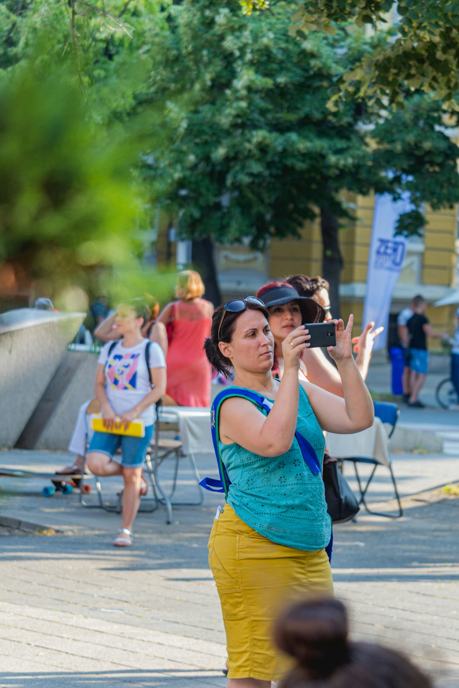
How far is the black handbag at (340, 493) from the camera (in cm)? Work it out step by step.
Edges: (325, 455), (352, 518)
Physical span ≈ 31.4 cm
Span in the image = √((352 - 325)² + (518 - 455)²) = 69 px
Focal length ≈ 1850 px
Distance from the camera = focal length · physical span / span in the image = 1850 · 31.4 / 69 = 841.9 cm
